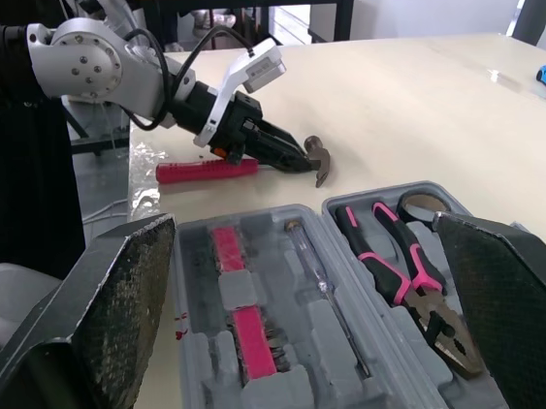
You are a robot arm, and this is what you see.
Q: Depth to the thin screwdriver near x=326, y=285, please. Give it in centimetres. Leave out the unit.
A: 26.4
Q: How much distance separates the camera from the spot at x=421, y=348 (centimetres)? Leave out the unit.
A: 22.3
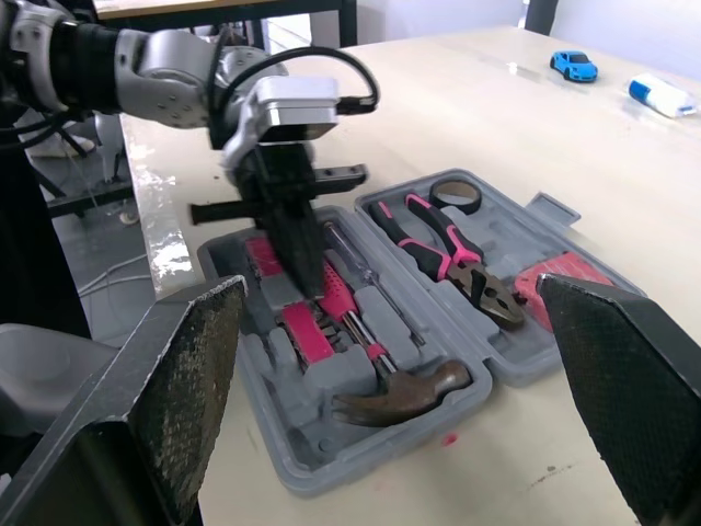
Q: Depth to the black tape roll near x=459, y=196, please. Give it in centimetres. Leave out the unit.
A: 36.8
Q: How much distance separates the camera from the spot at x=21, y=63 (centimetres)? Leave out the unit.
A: 28.4
